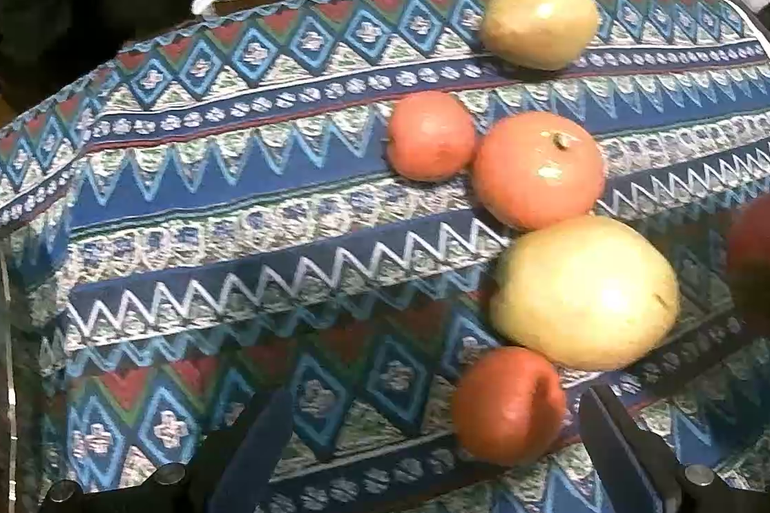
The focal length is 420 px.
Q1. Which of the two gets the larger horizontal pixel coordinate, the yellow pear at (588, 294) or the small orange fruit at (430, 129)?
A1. the yellow pear

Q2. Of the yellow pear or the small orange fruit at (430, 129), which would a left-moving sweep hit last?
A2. the small orange fruit

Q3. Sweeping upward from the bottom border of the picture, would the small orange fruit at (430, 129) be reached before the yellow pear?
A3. no

